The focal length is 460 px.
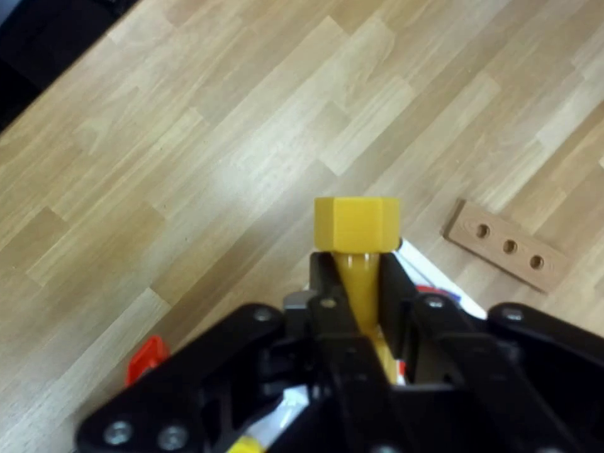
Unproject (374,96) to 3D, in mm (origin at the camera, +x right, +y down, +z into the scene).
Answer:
(65, -118, 424)

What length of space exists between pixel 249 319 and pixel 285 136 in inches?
12.24

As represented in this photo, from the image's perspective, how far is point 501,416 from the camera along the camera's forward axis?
0.079 metres

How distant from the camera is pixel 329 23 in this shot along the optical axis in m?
0.413

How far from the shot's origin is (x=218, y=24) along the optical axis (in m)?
0.396

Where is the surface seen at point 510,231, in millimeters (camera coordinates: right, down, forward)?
(196, 5, 449)

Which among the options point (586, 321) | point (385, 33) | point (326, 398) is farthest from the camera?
point (586, 321)

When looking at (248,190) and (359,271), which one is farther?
(248,190)

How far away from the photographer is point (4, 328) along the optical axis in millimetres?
370

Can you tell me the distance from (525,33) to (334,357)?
45.9 cm

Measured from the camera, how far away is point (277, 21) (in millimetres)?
405

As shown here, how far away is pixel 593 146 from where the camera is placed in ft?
1.541

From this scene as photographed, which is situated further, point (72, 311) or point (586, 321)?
point (586, 321)

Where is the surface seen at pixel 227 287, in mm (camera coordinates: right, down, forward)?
(-66, 54, 406)

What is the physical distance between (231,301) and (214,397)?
0.315 m

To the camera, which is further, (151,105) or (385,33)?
(385,33)

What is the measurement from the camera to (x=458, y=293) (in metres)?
0.320

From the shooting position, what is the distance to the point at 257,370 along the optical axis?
0.117 metres

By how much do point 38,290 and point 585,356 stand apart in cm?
39.2

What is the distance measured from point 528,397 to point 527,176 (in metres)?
0.418

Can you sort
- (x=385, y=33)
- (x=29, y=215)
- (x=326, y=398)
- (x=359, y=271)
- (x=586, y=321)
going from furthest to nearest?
1. (x=586, y=321)
2. (x=385, y=33)
3. (x=29, y=215)
4. (x=359, y=271)
5. (x=326, y=398)

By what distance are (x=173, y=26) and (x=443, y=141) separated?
0.858ft

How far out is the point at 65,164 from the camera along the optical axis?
37.6 cm
